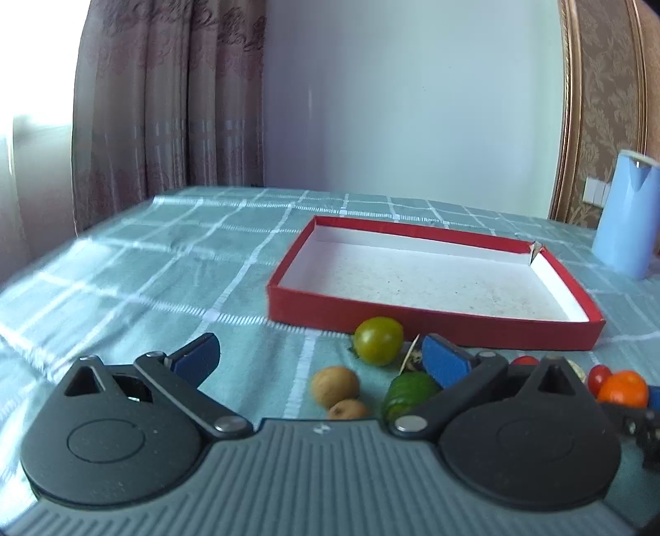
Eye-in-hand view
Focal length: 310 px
Question: From this vantage point, how far off is the spot at pixel <183, 288> (mm)? Use a full sentence.
Answer: Looking through the camera, the spot at pixel <183, 288> is about 285 mm away.

Question: Tell me the distance from the camera to the spot at pixel <365, 294>. Answer in mm. Use a full sentence.
Answer: From the lens, the spot at pixel <365, 294> is about 290 mm away.

Question: Guess how far the spot at pixel <348, 336> is from the lens. Answer in mm. Use a full sentence.
Answer: The depth of the spot at pixel <348, 336> is 238 mm.

Question: Nearer to camera: the spot at pixel <327, 222>, or the spot at pixel <123, 278>? Use a full sentence.
Answer: Between the spot at pixel <327, 222> and the spot at pixel <123, 278>, the one closer to the camera is the spot at pixel <123, 278>.

Question: In this photo, does the spot at pixel <280, 270> lie less than 430 mm from the point the shot was taken from? Write 1 for yes and 0 for no.
Answer: 1

Question: Are the camera and the spot at pixel <400, 316> less than 280 mm apart? Write 1 for yes and 0 for no.
Answer: 1

Question: what is distance between the spot at pixel <183, 288> and the spot at pixel <400, 316>
Answer in mm. Use a full sentence.
Answer: The spot at pixel <183, 288> and the spot at pixel <400, 316> are 207 mm apart.

